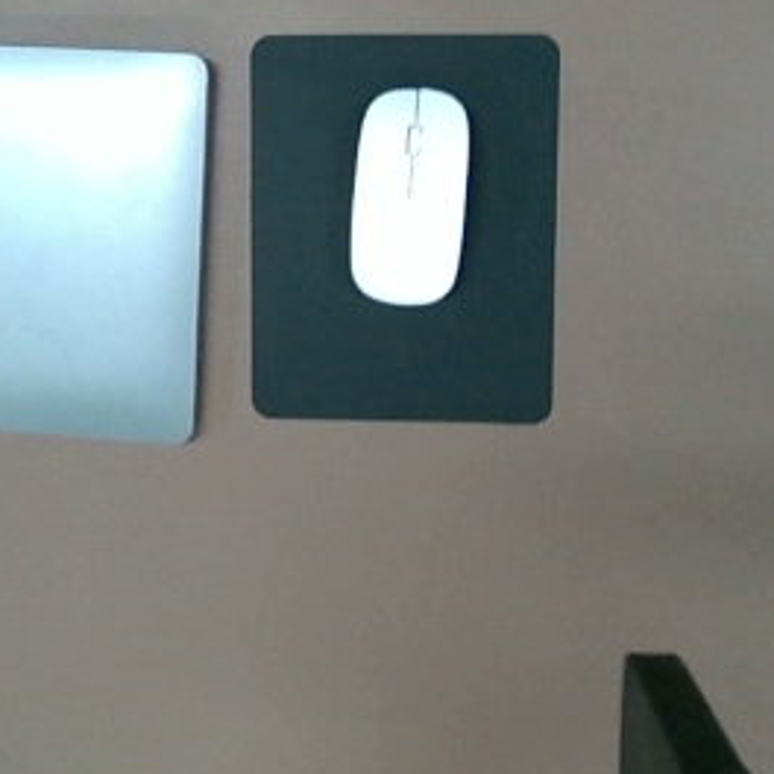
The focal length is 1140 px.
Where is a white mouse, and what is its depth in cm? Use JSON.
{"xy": [411, 159], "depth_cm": 59.7}
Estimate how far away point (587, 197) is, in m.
0.61
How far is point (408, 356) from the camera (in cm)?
62.2
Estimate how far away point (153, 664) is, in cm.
64.9
